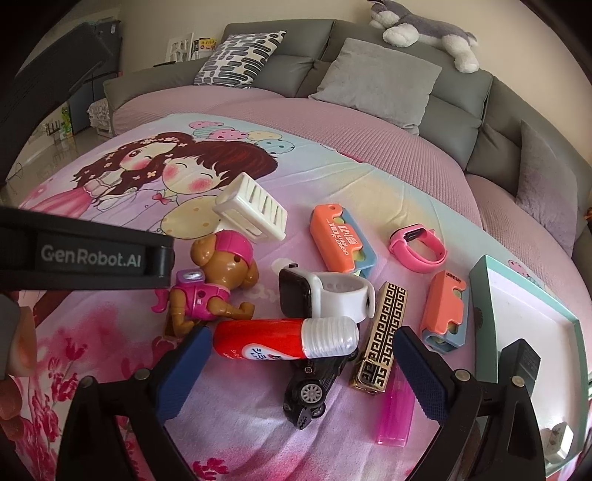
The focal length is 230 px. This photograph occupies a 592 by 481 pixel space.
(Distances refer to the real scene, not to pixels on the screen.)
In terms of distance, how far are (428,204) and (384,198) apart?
8.1cm

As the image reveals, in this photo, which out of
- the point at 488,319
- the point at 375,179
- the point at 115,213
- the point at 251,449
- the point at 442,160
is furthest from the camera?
the point at 442,160

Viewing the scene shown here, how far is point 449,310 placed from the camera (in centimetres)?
14.5

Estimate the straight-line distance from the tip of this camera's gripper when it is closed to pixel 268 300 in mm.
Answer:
34

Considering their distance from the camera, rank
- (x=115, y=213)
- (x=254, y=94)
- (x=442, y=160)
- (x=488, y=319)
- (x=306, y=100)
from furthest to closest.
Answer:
1. (x=254, y=94)
2. (x=306, y=100)
3. (x=442, y=160)
4. (x=115, y=213)
5. (x=488, y=319)

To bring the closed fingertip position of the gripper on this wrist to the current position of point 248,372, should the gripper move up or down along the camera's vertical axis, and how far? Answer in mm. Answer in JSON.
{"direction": "down", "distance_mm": 27}

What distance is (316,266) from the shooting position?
7.00 inches

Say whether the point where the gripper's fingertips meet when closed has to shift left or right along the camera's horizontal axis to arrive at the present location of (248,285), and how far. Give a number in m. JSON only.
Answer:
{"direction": "left", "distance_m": 0.035}

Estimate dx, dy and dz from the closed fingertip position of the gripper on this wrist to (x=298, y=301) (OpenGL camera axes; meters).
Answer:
(-0.002, 0.015, 0.009)

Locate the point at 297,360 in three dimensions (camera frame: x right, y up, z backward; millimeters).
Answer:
(-1, -50, -107)

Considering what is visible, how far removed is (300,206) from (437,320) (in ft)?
0.524

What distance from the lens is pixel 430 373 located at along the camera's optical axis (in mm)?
69

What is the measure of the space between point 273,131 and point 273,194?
0.215m

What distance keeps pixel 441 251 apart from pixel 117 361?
29.2 centimetres

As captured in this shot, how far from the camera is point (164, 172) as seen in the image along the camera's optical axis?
0.755ft

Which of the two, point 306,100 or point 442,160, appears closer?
point 442,160

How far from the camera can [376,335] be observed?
0.439 feet

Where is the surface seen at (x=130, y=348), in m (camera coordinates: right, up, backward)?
(-0.108, -0.055, -0.107)

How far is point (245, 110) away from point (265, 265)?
504 millimetres

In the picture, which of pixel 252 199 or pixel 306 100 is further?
pixel 306 100

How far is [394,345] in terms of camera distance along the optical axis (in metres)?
0.104

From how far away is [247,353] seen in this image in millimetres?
102

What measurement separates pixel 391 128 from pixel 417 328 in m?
0.632

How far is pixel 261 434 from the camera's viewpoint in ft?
0.312

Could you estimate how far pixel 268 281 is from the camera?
0.534 feet

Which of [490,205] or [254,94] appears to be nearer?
[490,205]

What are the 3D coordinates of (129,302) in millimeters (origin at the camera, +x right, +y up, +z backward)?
(-121, -29, -127)
